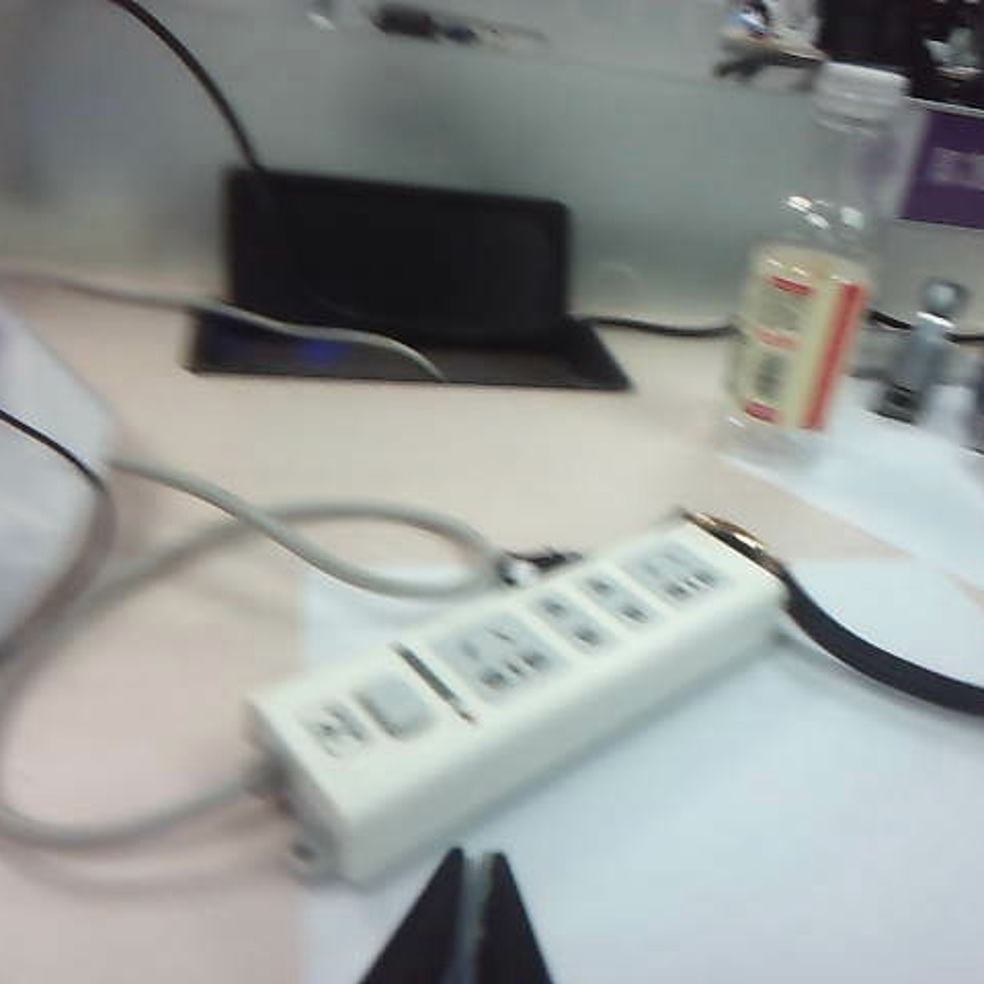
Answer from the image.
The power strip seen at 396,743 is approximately 6 cm in width.
